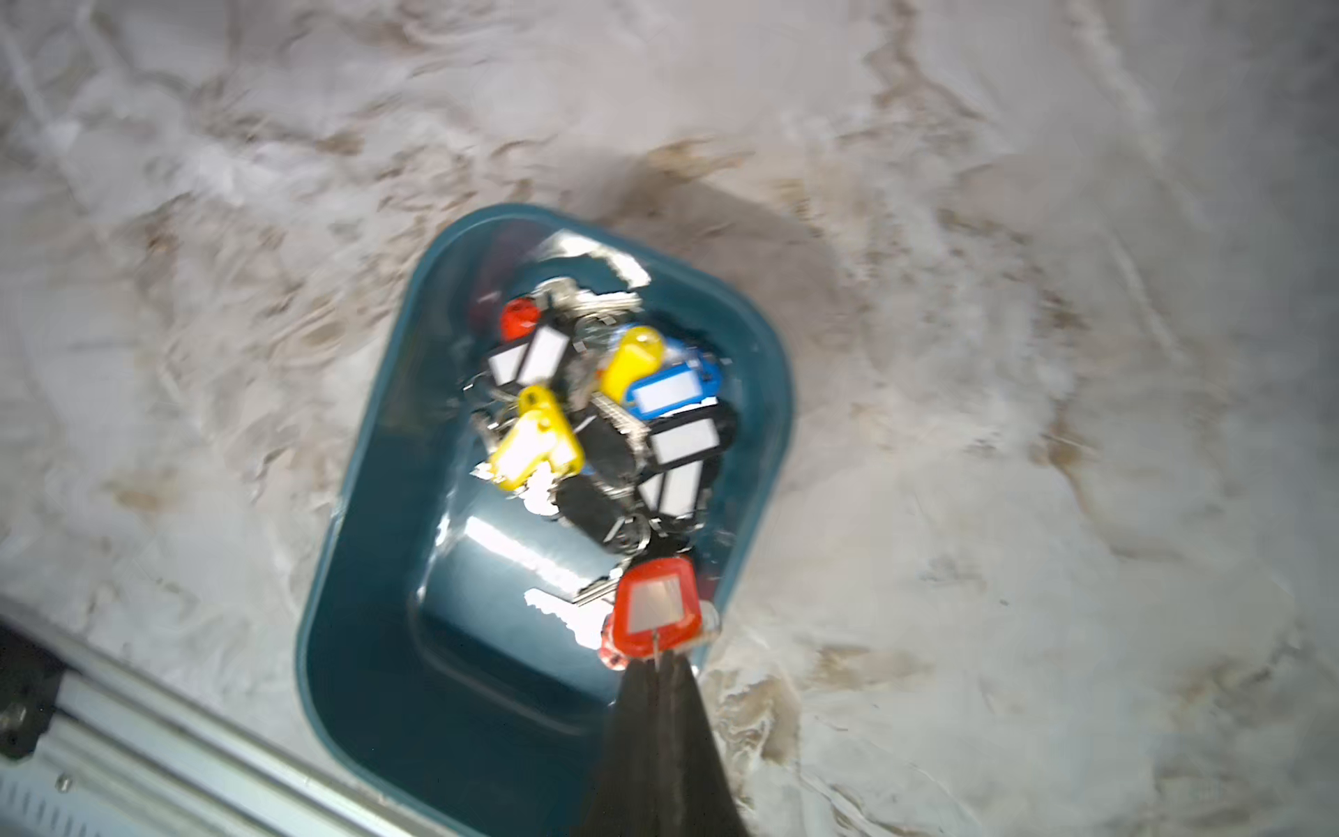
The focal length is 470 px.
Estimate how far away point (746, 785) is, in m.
0.256
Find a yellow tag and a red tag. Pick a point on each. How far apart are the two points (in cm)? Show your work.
Yellow tag: at (639, 353), depth ≈ 22.6 cm
Red tag: at (518, 312), depth ≈ 24.4 cm
Offset across the image ≈ 6.7 cm
Depth offset = 24.4 − 22.6 = 1.8 cm
Distance = √(offset across the image² + depth offset²) = √(6.7² + 1.8²) = 6.9 cm
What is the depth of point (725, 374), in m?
0.236
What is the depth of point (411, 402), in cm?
21.3
